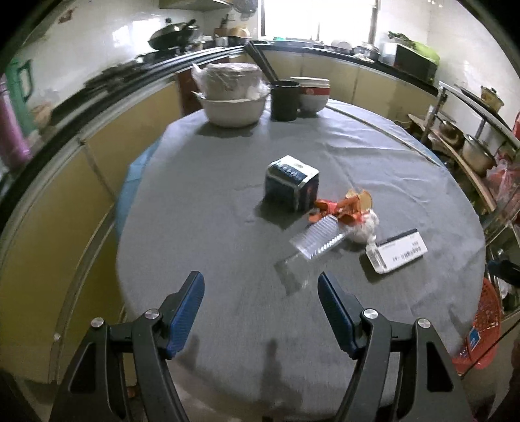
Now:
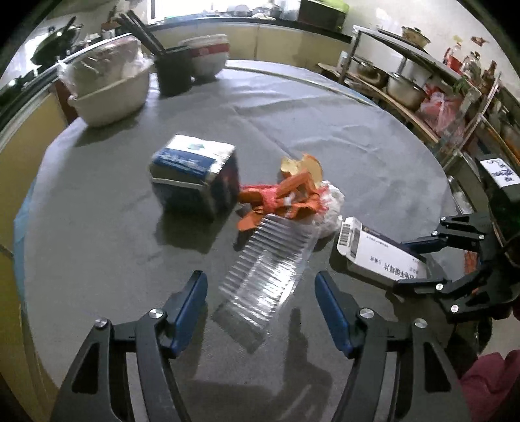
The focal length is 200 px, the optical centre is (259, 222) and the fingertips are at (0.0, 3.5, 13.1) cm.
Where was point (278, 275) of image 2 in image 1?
[320, 251]
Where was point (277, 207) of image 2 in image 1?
[334, 213]
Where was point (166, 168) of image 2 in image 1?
[279, 171]
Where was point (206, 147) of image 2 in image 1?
[303, 168]
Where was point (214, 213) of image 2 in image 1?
[296, 208]
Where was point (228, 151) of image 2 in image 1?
[315, 173]
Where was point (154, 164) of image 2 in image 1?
[272, 167]
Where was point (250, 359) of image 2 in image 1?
[285, 299]
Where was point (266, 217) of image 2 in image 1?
[327, 216]
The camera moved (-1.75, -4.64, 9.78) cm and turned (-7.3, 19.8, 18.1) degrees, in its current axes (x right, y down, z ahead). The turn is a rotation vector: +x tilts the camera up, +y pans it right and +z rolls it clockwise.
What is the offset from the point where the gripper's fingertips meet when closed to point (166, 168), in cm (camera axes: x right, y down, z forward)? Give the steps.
Same point in image 1: (279, 171)
Lens distortion: too large to triangulate
Estimated depth ≈ 12.2 cm
Right of the camera ≈ -6.3 cm
Down from the camera ≈ -3.7 cm
Offset = (right, down, depth) - fingertips = (-6.3, -3.7, 12.2) - (0.0, 3.5, 13.1) = (-6.3, -7.2, -0.9) cm
If I closed now, would that point be between the fingertips? no
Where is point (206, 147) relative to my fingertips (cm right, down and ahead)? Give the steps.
Same point in image 1: (303, 168)
Lens distortion: small
Without the rotation = (303, 168) rotated by (7.3, -19.8, -18.1) degrees = (210, 139)
Parallax in y = 139 - 147 = -8 px, too small to triangulate
Estimated depth ≈ 13.3 cm
Right of the camera ≈ -3.8 cm
Down from the camera ≈ -5.4 cm
Offset = (right, down, depth) - fingertips = (-3.8, -5.4, 13.3) - (0.0, 3.5, 13.1) = (-3.8, -8.9, 0.2) cm
If I closed now, would that point be between the fingertips? no
